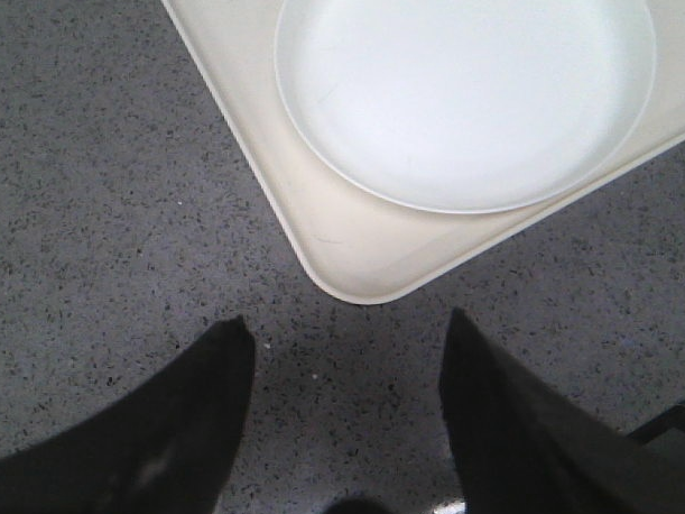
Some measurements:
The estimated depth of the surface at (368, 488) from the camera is 235 mm.
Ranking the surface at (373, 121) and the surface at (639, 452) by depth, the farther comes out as the surface at (373, 121).
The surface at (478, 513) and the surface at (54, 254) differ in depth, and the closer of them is the surface at (478, 513).
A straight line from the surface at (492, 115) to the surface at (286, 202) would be 114 mm long.
